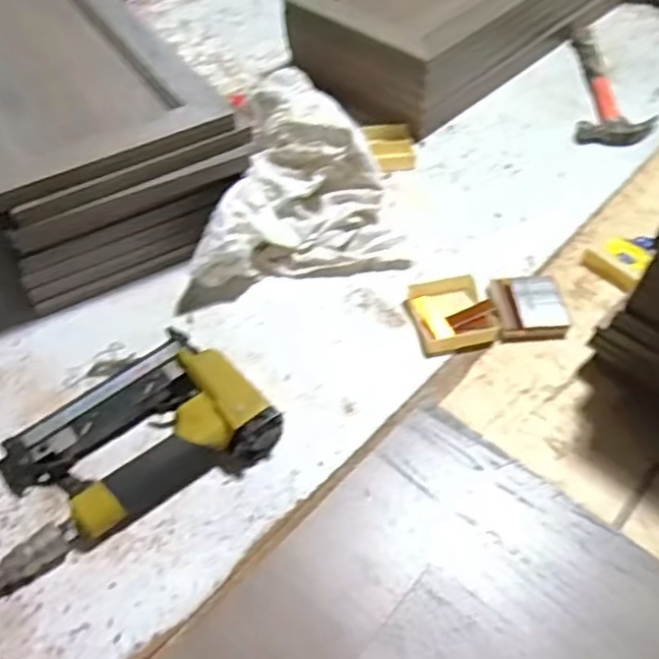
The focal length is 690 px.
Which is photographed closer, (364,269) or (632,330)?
(632,330)

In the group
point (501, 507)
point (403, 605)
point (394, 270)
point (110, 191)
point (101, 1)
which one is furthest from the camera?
point (101, 1)

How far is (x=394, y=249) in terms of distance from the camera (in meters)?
0.72

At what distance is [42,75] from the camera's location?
68.4cm

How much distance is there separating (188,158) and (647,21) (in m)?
0.77

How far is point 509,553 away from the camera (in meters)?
0.52

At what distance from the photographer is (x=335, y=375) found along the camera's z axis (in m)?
0.62

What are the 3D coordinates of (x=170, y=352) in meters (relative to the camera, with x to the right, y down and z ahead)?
(-0.140, 0.020, 0.605)

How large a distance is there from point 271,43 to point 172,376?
23.31 inches

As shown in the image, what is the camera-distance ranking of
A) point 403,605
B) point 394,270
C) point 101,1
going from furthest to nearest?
point 101,1 > point 394,270 > point 403,605

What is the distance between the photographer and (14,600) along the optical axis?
499mm

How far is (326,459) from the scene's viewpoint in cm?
57.5

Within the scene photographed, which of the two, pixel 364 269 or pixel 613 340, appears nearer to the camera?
pixel 613 340

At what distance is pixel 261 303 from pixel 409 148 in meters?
0.28

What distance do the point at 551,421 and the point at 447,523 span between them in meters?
0.14

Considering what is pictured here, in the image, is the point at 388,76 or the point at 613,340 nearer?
the point at 613,340

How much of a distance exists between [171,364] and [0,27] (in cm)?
43.7

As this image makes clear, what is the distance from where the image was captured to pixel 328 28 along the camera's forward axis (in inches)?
32.60

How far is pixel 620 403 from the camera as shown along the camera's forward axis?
23.95 inches

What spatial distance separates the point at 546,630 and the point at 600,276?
374 mm

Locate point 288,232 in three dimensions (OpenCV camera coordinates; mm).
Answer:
(-41, -98, 699)

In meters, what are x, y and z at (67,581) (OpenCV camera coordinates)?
(-0.194, 0.186, 0.509)

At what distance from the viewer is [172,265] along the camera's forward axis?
2.352ft
